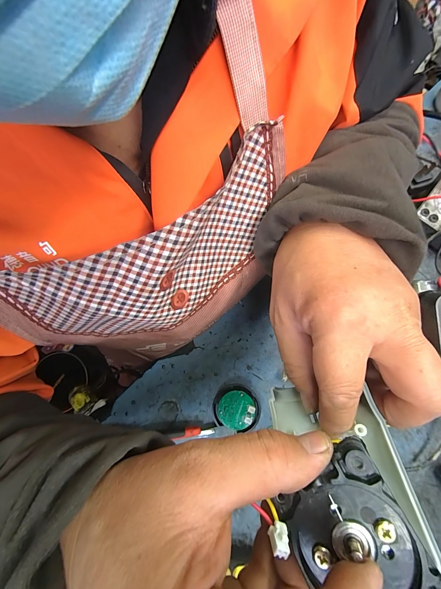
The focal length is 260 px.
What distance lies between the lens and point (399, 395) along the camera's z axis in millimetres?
132

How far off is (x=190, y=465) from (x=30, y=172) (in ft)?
0.525

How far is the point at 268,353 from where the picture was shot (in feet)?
1.118

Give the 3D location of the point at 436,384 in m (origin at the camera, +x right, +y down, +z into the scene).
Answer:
(0.102, 0.042, 0.121)

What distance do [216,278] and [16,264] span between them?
0.455 ft

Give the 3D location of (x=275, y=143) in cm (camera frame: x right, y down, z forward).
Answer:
(3.8, -10.5, 17.9)

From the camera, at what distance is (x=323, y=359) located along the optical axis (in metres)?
0.140

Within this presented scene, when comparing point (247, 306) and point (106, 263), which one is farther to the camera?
point (247, 306)

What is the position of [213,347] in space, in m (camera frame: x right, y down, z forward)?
(-0.009, 0.071, 0.344)

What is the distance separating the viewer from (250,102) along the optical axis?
15.2 centimetres

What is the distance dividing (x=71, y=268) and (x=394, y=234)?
191mm

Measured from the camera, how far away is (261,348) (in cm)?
34.2

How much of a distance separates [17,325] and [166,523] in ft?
0.570

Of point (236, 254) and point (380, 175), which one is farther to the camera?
point (236, 254)

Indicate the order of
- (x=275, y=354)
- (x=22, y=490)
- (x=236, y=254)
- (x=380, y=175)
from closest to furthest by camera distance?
(x=22, y=490)
(x=380, y=175)
(x=236, y=254)
(x=275, y=354)

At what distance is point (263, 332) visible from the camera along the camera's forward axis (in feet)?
1.136

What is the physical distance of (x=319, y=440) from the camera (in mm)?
119

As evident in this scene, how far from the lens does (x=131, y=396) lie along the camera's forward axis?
0.331 meters

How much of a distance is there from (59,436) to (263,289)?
273 mm

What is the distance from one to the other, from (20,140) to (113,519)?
0.170 m

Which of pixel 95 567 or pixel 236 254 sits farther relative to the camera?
pixel 236 254

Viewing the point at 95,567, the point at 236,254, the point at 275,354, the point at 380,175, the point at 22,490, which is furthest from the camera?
the point at 275,354

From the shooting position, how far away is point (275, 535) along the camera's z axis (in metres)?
0.109
